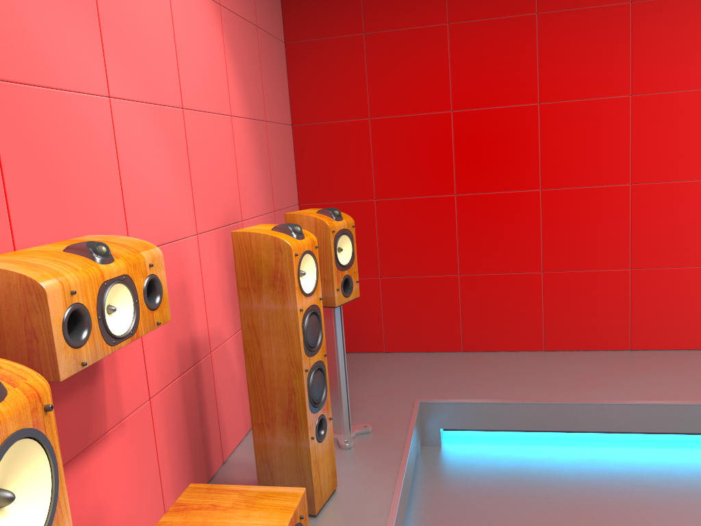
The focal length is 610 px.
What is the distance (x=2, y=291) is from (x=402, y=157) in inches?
109

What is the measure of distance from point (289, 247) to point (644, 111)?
97.4 inches

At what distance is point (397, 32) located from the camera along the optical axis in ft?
11.8

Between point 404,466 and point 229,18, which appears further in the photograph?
point 229,18

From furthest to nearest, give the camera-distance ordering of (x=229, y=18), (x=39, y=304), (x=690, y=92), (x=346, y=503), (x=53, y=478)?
(x=690, y=92) → (x=229, y=18) → (x=346, y=503) → (x=39, y=304) → (x=53, y=478)

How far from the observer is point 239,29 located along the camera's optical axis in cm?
301

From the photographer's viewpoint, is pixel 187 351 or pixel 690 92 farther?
pixel 690 92

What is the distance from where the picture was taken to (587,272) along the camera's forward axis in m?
3.64

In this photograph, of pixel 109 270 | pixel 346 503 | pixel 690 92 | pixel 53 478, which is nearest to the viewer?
pixel 53 478

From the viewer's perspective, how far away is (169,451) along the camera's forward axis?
2.18 meters

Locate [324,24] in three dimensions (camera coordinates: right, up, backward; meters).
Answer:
(-0.16, 1.44, -3.68)

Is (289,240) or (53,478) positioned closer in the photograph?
(53,478)

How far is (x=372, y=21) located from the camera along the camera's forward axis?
3.63m

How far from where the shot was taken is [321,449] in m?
2.22

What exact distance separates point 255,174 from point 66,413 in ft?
5.76

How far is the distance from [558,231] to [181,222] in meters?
2.30

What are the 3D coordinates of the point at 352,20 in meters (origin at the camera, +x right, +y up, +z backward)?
(0.01, 1.46, -3.65)

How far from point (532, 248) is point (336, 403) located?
1655 millimetres

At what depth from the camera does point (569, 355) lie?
366 cm

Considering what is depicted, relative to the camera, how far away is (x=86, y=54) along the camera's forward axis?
1.80 metres

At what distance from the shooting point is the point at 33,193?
156 cm

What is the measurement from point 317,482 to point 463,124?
7.57 ft

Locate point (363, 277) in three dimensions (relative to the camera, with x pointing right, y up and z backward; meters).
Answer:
(0.08, -0.09, -3.92)
